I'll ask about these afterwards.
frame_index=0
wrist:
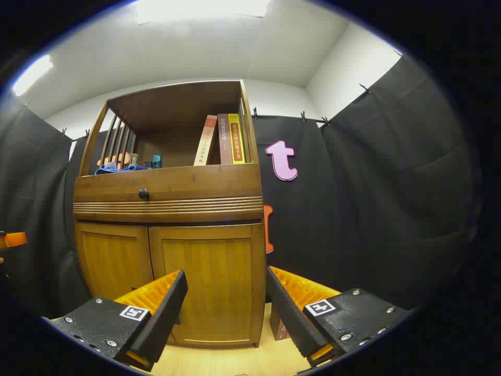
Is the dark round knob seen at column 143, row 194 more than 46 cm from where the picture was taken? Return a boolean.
false
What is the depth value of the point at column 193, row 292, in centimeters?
32.5 cm
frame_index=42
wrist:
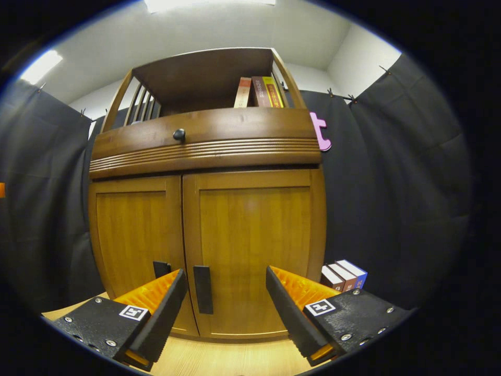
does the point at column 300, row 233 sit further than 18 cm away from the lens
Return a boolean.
true
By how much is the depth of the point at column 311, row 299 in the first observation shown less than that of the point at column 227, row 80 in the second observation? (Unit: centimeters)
55.6 cm
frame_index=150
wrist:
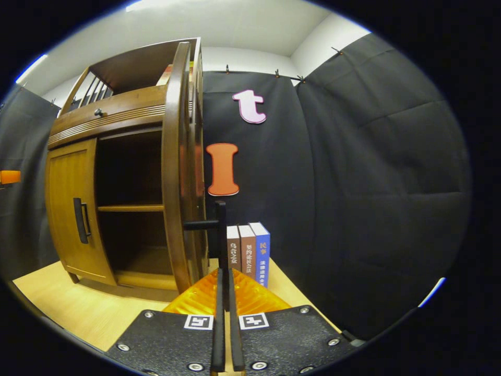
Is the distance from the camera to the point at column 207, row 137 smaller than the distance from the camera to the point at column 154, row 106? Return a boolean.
false
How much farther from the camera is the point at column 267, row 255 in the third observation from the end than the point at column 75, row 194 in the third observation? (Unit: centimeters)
61.2 cm
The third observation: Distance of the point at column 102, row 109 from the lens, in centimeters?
28.5 cm
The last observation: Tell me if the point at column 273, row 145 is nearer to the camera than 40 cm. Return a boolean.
false
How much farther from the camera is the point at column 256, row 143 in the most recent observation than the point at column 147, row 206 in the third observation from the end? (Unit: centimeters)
61.0 cm
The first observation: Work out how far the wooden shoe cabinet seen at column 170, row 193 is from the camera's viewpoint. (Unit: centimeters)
35.6 cm
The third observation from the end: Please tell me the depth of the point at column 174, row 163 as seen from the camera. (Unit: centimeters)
75.8 cm
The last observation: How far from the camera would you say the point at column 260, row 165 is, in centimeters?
94.4 cm
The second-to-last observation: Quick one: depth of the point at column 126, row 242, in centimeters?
27.0 cm
